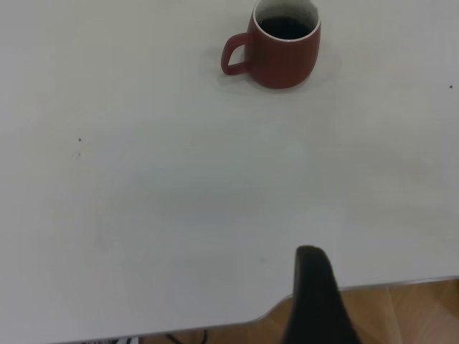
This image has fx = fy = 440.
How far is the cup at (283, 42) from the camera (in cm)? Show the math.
True size ≈ 9.0 cm
Opposite edges: (247, 31), (318, 53)
Size in the image = √((318 - 247)² + (53 - 31)²) = 74 px
Depth = focal length · true size / size in the image = 440 · 9.0 / 74 = 53.5 cm
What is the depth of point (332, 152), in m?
0.533
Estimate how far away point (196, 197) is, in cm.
50.5
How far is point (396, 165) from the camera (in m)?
0.525
